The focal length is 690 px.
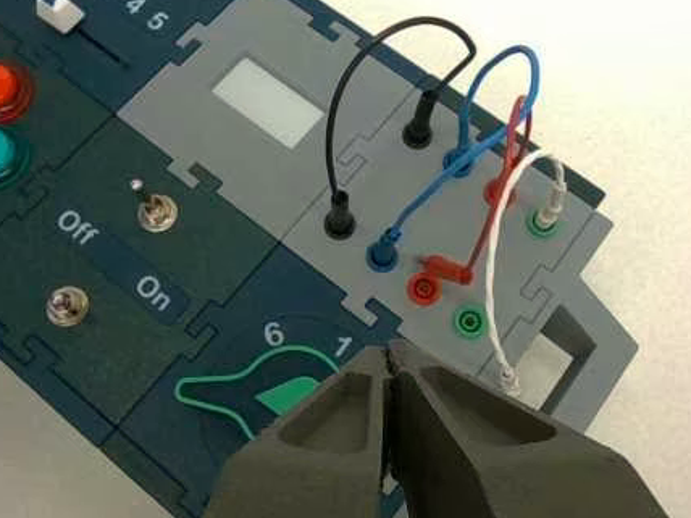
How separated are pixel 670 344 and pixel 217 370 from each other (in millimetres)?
250

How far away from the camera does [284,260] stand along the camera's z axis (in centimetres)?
29.6

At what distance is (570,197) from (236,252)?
0.151 metres

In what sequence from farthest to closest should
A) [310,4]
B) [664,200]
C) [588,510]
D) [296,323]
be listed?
[664,200] → [310,4] → [296,323] → [588,510]

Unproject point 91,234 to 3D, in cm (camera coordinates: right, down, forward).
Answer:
(-11.0, -1.1, 29.8)

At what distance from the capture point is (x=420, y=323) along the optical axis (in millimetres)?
289

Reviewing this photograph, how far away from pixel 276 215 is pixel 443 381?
0.650 ft

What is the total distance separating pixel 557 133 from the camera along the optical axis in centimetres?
41.1

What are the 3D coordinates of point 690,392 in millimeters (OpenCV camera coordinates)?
(185, 72, 368)

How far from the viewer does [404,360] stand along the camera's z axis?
12.7cm

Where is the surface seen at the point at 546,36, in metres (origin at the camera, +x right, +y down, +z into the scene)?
(0.128, -0.142, 0.430)

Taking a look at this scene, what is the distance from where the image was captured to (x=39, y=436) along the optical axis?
349 millimetres

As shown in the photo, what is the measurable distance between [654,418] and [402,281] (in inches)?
6.81

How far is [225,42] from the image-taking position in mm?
329

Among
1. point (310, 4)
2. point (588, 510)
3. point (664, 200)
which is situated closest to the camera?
point (588, 510)

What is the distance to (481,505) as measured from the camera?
78mm

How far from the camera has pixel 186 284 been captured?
29.2cm

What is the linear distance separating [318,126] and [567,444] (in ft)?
0.813

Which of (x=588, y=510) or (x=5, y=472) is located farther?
(x=5, y=472)

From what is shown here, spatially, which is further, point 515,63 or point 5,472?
point 515,63

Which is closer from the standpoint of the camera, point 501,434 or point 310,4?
point 501,434

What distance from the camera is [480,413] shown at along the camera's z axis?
10.0 cm

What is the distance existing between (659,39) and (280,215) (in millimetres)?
288
